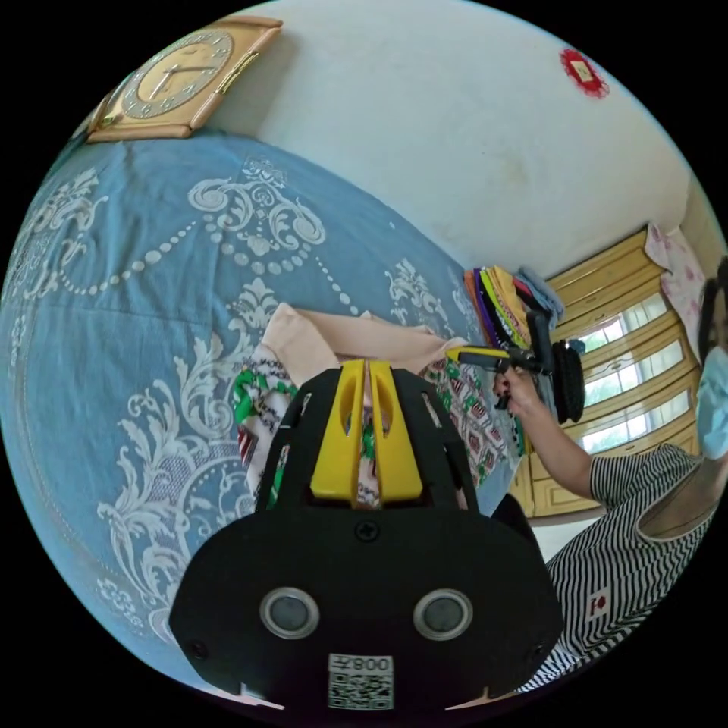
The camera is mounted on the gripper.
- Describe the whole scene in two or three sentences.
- A black gripper with yellow fingers is held over a patterned garment lying on a blue cloth with white ornate designs. A person in a black and white striped top holds a second, similar gripper at the other side of the garment. Behind them are a stack of folded clothes, a wooden cabinet, a clock and a pale wall with a red decoration.
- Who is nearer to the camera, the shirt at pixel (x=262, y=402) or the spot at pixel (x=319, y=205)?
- The shirt at pixel (x=262, y=402)
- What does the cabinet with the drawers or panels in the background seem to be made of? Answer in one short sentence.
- It seems to be made of light yellowish wood.
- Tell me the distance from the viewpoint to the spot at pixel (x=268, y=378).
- 0.25 m
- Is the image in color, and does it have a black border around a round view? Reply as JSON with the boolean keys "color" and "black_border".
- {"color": true, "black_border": true}
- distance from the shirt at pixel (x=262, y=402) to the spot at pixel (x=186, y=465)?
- 0.12 m
